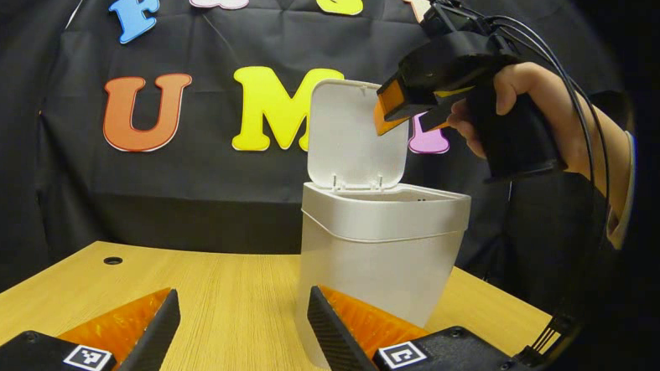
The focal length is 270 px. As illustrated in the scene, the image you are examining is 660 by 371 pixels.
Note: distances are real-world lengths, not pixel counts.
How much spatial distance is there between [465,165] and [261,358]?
2.891ft

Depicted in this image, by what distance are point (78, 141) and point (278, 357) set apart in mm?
839

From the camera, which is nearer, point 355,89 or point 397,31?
point 355,89

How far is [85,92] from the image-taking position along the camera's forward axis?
521 millimetres

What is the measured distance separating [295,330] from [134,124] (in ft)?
2.402

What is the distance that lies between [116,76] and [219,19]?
0.397 m

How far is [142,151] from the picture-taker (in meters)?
0.614

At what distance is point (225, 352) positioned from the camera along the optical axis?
0.950 feet

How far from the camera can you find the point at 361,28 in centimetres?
81.2

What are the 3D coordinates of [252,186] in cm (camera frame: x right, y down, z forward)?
(-20.9, 0.3, 70.6)

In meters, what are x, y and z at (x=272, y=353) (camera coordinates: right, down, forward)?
(-0.059, 0.275, 0.309)

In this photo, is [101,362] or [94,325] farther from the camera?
[94,325]

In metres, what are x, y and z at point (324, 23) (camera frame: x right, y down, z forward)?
(0.032, -0.623, 0.773)

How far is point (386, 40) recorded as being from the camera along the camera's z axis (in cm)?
83.5

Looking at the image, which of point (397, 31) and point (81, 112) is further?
point (397, 31)

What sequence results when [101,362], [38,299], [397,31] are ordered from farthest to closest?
1. [397,31]
2. [38,299]
3. [101,362]

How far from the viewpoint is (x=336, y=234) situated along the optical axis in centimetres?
26.0

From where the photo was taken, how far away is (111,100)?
562 mm

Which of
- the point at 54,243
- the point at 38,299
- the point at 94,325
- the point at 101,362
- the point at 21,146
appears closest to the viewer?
the point at 101,362

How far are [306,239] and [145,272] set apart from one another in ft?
1.301

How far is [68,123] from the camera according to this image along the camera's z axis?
0.503 metres

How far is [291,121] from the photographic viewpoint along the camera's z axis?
73.9 centimetres

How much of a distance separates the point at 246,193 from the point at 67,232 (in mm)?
631
